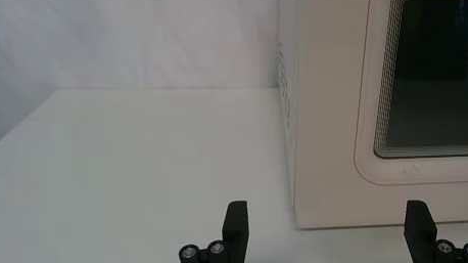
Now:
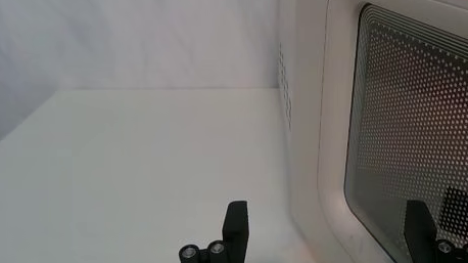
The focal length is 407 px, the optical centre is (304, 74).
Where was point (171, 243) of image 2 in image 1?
[172, 242]
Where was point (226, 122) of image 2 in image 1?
[226, 121]
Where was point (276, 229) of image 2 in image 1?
[277, 229]
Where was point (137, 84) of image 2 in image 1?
[136, 84]
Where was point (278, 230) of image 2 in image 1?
[279, 230]
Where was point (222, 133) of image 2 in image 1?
[222, 133]
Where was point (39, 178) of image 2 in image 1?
[39, 178]
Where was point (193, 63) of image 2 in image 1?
[192, 63]
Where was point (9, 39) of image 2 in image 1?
[8, 38]
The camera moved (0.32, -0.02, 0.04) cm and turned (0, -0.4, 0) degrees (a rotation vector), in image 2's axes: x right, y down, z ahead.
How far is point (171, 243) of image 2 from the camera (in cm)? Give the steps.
Match in image 1: (172, 242)
Lens distortion: small
Corrected for the turn = (172, 242) rotated by (0, 0.4, 0) degrees = (175, 242)
Parallax in x = 175 - 171 = 4 px, too small to triangulate
Depth by eye ≈ 29.0 cm
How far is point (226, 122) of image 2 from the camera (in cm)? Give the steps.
Match in image 1: (226, 121)
Lens distortion: small
Corrected for the turn = (226, 121) rotated by (0, 0.4, 0) degrees = (229, 121)
Parallax in x = 229 - 226 = 3 px, too small to triangulate
Depth by eye ≈ 47.2 cm
